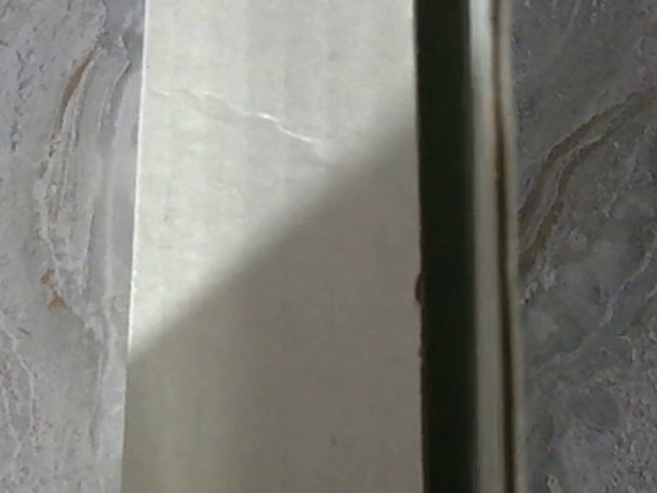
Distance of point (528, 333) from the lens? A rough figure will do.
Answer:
about 20 centimeters
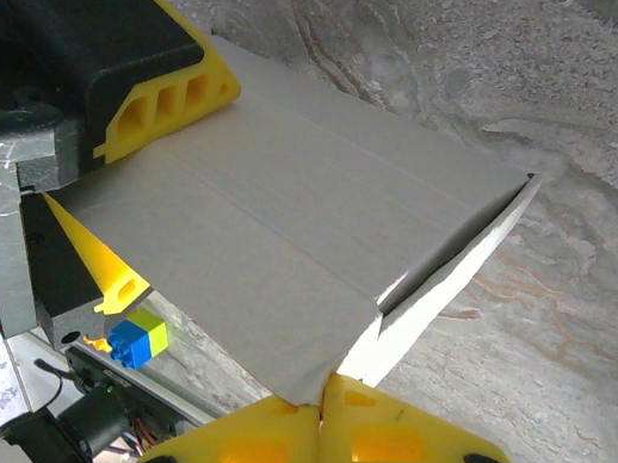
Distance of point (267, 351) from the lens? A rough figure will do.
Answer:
about 9 centimeters
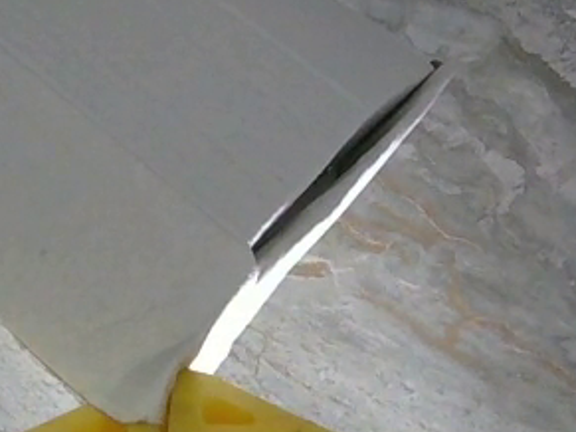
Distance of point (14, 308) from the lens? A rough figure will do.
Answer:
about 8 centimeters
